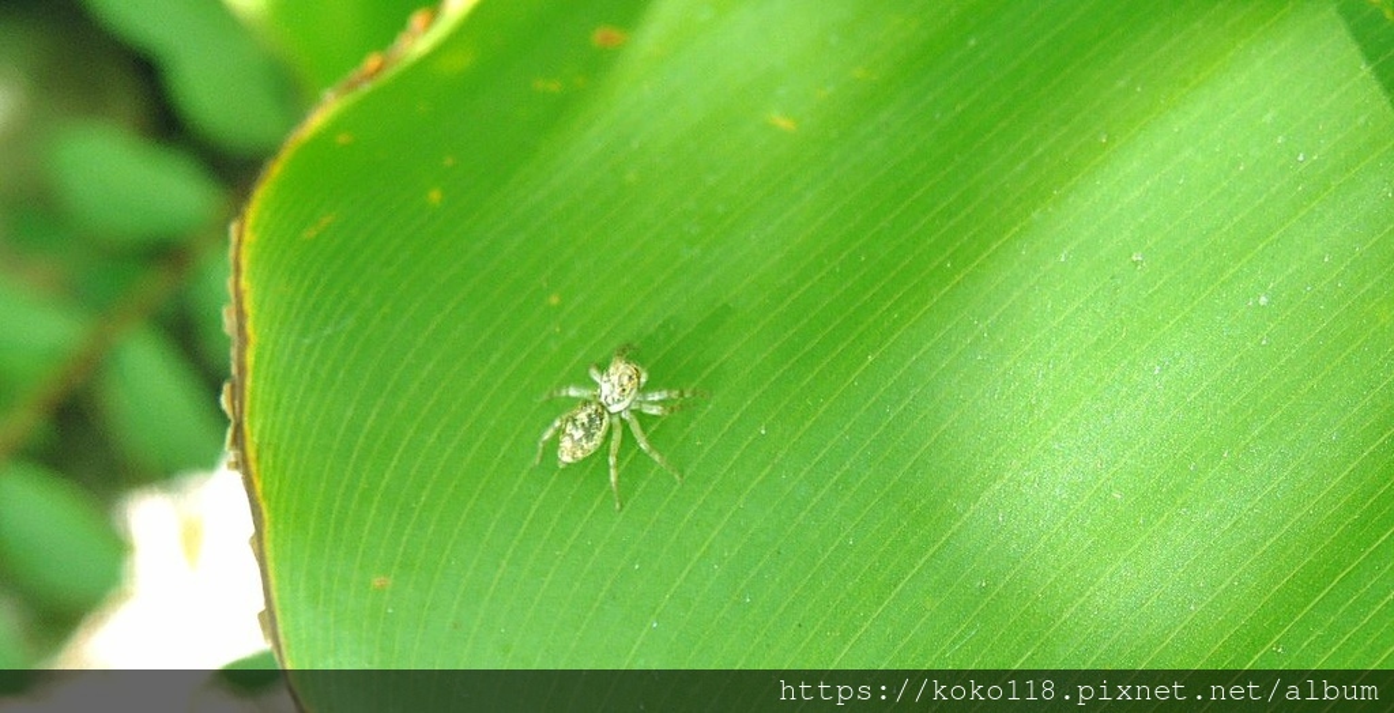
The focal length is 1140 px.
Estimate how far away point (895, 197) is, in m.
0.11
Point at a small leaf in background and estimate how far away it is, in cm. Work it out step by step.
Position in the image: (130, 185)
Edge pixels: (49, 158), (218, 217)
Size in pixels = √((218 − 49)² + (217 − 158)²) = 179 px
Real size ≈ 3.2 cm
Distance = focal length × real size / size in pixels = 1140 × 3.2 / 179 = 20.4 cm
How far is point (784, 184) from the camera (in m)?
0.12
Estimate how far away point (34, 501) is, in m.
0.22
